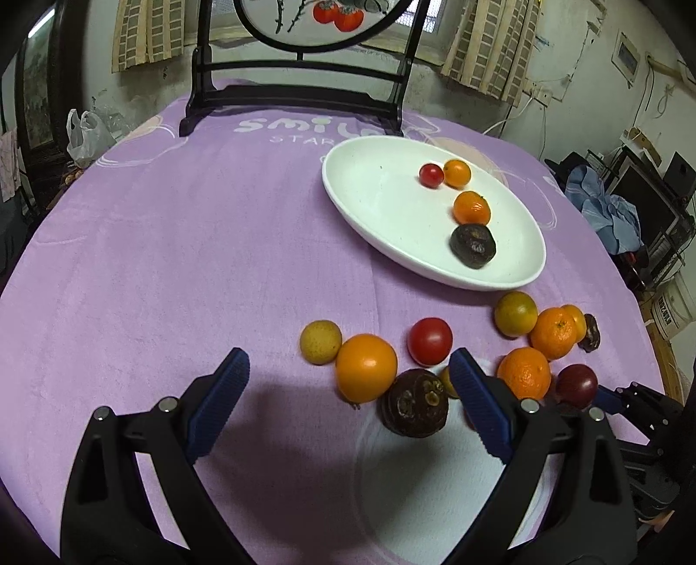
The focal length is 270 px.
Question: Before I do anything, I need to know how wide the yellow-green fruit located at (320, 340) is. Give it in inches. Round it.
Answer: That'd be about 1 inch.

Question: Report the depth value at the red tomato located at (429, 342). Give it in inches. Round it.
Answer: Close to 6 inches.

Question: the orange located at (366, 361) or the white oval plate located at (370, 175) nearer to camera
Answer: Pretty sure it's the orange.

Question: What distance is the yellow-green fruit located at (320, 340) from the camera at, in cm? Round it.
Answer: It's about 15 centimetres away.

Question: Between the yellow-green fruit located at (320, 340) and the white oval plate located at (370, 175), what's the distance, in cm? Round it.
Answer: Straight line: 22 centimetres.

